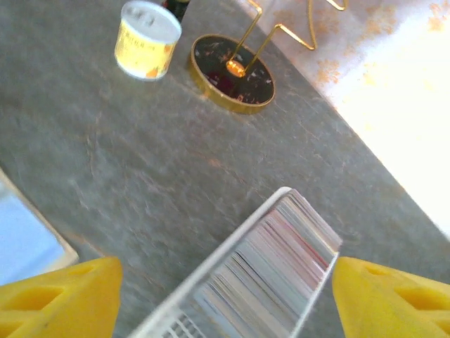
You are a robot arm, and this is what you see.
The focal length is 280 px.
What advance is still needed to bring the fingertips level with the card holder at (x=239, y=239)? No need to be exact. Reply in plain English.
That'd be 14cm.

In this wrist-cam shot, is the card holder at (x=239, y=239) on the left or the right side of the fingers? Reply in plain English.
Right, no doubt.

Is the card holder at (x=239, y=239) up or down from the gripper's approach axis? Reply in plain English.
Shift down.

